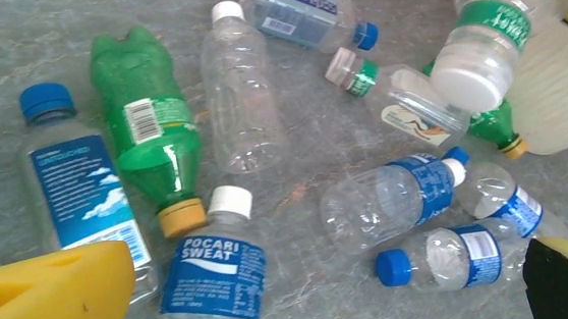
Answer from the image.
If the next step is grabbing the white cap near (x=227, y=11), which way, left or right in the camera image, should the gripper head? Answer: Left.
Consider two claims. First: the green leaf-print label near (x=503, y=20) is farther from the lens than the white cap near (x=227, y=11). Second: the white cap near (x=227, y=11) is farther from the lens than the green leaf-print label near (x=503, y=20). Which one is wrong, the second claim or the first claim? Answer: The first claim.
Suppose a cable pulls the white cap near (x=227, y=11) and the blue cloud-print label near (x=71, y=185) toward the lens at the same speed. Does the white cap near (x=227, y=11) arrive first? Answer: No.
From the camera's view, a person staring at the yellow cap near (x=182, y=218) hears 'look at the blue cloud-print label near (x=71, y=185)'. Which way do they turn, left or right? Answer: Left.
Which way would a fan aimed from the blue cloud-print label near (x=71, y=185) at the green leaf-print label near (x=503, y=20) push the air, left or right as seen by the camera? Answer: Right.
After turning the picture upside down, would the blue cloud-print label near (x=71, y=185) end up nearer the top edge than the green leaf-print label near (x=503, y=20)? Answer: Yes.
